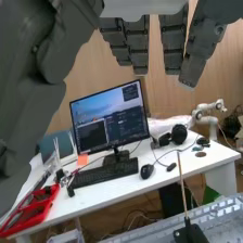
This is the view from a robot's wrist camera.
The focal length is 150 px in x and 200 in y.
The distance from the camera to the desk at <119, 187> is 0.786 metres.
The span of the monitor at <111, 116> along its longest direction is 0.534 metres.
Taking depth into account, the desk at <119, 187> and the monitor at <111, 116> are 0.416 metres apart.
